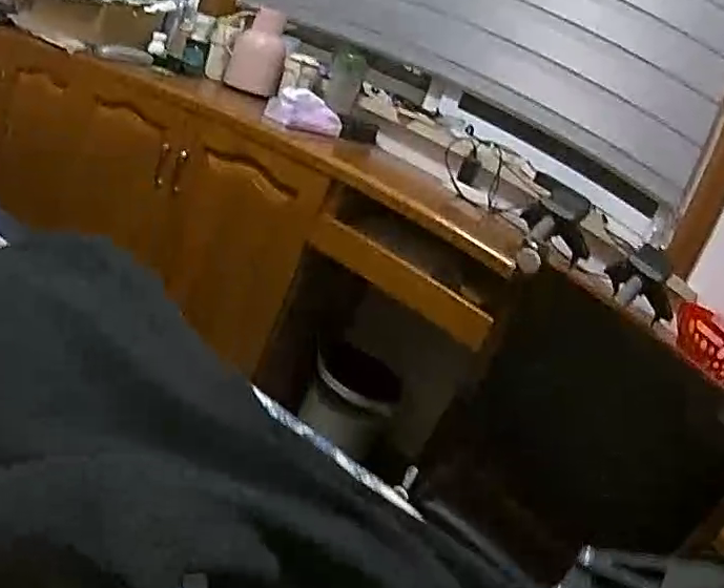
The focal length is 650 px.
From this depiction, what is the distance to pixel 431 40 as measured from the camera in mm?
1616

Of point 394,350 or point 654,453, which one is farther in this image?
point 394,350

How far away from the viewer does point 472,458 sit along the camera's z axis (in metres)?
1.018

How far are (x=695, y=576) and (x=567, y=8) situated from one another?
1.483 metres

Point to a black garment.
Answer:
(54,422)

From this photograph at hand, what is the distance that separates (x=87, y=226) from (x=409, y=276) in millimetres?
880

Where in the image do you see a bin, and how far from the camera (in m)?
(347, 385), 1.580 m

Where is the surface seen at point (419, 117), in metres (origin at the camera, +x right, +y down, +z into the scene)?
(0.163, -0.443, 1.604)

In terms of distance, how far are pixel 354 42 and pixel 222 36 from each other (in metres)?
0.352

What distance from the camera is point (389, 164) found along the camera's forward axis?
4.911 feet

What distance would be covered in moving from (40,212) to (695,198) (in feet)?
5.537

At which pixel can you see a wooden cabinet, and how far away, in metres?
[190,165], 1.424 metres

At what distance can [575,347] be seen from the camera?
830mm

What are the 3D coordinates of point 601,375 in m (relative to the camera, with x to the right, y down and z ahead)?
(0.323, 0.090, 0.826)

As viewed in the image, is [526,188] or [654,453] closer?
[654,453]

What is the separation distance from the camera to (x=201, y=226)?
4.730ft

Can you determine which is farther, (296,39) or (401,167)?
(296,39)

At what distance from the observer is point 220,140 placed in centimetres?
138.0

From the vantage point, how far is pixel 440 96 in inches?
65.15

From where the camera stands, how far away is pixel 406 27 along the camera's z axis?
1.640 m
